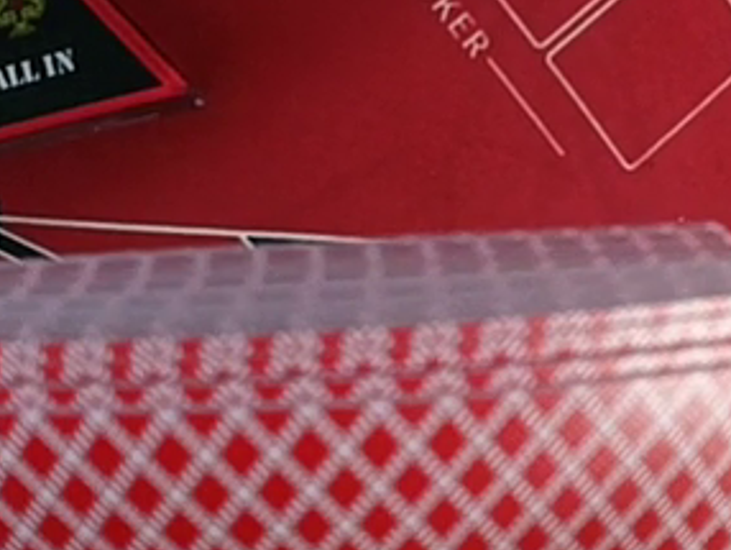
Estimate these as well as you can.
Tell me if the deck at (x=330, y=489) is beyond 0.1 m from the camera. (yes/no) No.
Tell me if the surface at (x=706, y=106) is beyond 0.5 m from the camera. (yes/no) No.
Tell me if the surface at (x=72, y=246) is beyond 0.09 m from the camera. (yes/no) Yes.
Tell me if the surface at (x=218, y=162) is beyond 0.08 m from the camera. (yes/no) Yes.
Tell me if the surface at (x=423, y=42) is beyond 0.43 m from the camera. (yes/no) No.
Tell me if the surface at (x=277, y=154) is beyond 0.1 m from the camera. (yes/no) Yes.
